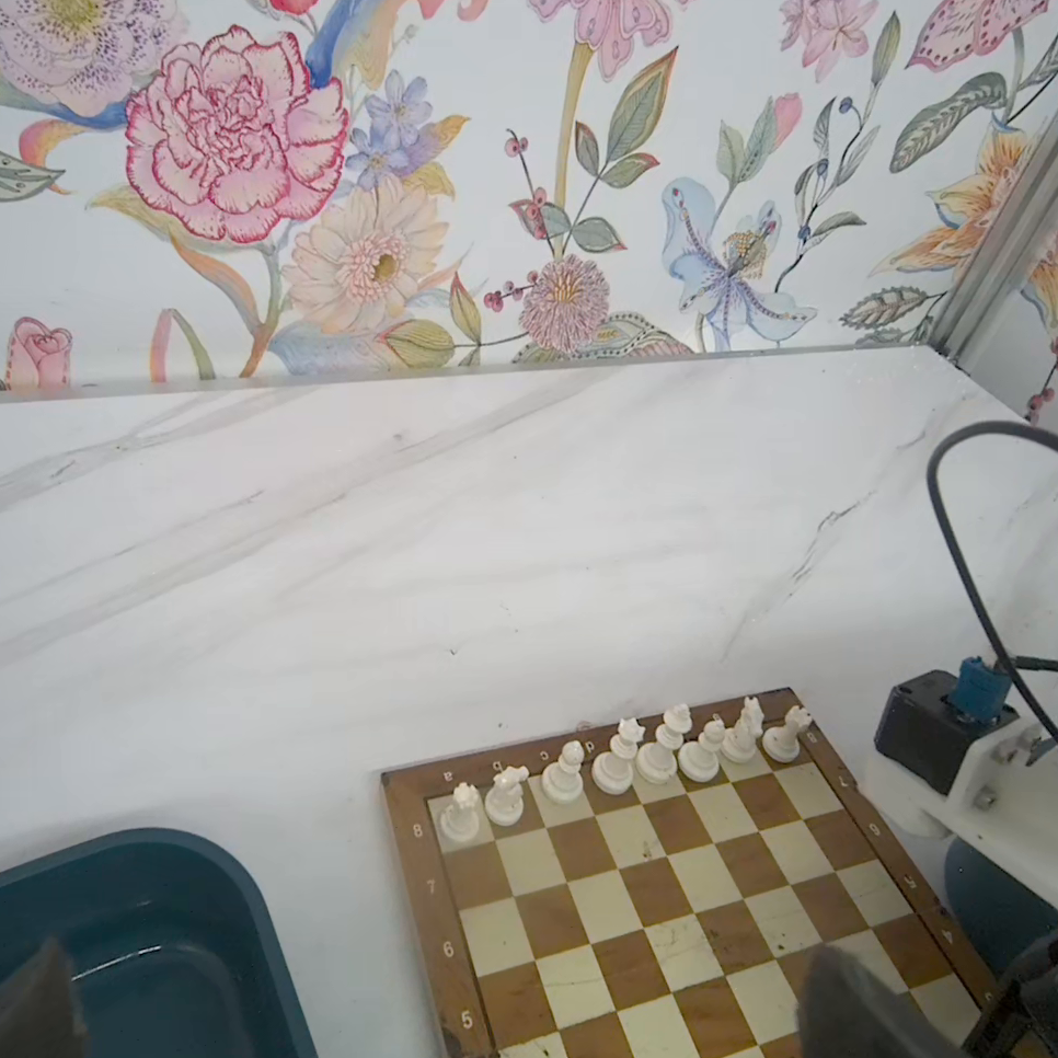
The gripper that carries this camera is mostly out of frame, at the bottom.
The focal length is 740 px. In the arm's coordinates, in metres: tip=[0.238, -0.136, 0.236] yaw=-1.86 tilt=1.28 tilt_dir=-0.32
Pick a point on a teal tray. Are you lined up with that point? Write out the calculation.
Teal tray: pixel (197, 958)
Going straight down, the gripper lands: below the picture
Offset right in the picture ≈ -0.074 m
Offset up in the picture ≈ 0.085 m
Picture right, in the arm's axes = (cos(yaw), sin(yaw)) = (cos(-1.86), sin(-1.86)) = (-0.285, -0.958)
Picture up, in the arm's axes = (-sin(yaw), cos(yaw)) = (0.958, -0.285)
Move = offset right * picture right + offset up * picture up = -0.074 * (-0.285, -0.958) + 0.085 * (0.958, -0.285) = (0.103, 0.047) m
New position = tip + move = (0.238, -0.136) + (0.103, 0.047) = (0.341, -0.089) m
Length of the move = sqrt(0.103^2 + 0.047^2) = 0.113 m
Lined up (within 0.02 m)? 0.113 >= 0.02, so no
